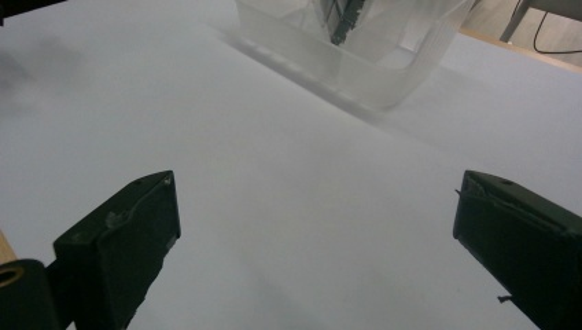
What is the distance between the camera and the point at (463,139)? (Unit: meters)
0.274 meters

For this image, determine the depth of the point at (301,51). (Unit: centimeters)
30.8 centimeters

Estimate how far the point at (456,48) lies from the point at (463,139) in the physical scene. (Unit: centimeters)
16.2 centimeters

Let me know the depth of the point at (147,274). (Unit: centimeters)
7.3 centimeters

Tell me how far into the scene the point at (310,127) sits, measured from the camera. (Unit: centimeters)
28.0 centimeters

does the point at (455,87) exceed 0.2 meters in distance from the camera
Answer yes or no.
yes

